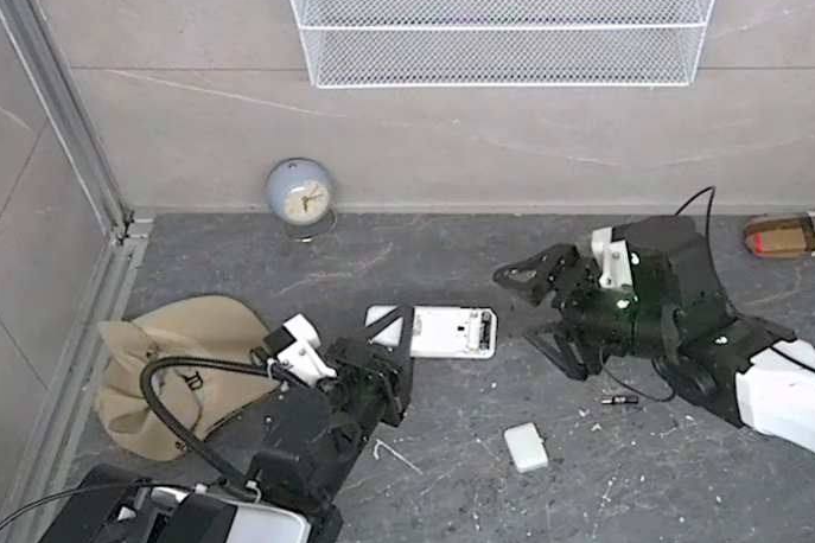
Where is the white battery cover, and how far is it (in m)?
(527, 446), 0.990 m
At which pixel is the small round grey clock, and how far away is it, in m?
(299, 189), 1.159 m
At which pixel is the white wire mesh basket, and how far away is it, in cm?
(368, 21), 95.3 cm
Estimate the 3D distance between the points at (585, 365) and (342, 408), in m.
0.228
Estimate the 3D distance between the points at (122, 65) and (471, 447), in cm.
64.4
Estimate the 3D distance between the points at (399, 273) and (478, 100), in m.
0.252
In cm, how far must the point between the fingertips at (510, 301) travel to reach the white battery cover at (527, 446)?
21.3
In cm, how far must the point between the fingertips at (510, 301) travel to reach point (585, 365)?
10.4
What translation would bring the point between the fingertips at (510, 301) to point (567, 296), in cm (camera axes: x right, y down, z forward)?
4.8, -0.6, -10.0
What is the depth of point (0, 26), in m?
0.989
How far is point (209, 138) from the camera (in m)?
1.165
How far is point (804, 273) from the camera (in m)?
1.163
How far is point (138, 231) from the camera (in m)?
1.241
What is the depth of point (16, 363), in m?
1.029
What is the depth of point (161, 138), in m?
1.164
